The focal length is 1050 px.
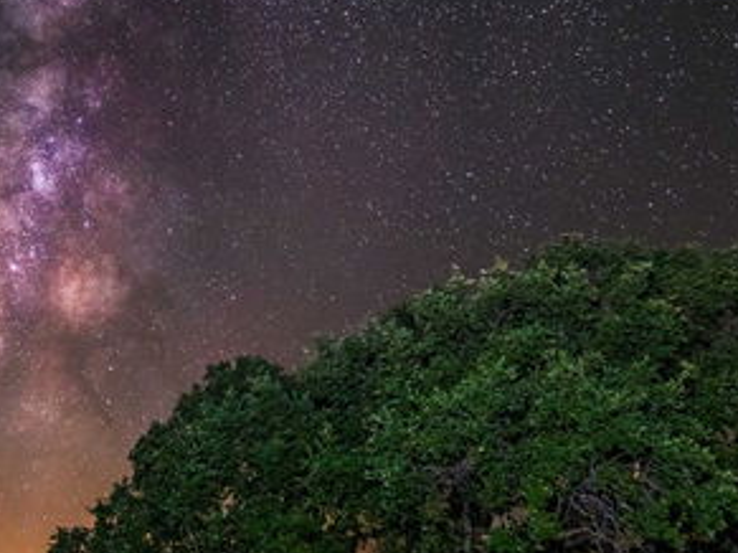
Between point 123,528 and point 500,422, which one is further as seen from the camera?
point 123,528

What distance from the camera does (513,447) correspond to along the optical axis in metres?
16.4

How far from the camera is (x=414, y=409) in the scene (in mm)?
18031

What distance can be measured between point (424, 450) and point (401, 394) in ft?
6.95

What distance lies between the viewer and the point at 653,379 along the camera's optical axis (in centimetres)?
1922

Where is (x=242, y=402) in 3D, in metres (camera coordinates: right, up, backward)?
(-2.58, -2.56, -21.03)

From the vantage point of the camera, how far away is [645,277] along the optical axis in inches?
814

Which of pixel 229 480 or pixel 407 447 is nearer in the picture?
pixel 407 447

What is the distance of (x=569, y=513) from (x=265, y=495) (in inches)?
215

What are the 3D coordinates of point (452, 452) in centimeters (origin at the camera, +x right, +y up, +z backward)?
(127, -274, -1632)

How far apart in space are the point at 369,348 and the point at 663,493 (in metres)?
6.81

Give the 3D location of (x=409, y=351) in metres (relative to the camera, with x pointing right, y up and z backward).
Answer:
(0.73, -1.40, -19.53)

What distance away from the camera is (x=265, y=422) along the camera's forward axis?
20287mm

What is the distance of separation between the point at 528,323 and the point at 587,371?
2.05 metres

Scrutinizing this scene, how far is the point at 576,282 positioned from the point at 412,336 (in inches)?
129

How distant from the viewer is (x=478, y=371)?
1756 centimetres

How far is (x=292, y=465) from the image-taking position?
63.9 feet

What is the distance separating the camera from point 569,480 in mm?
16574

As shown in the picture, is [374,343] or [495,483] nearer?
[495,483]

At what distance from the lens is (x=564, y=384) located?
16.3 m

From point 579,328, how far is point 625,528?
13.5ft
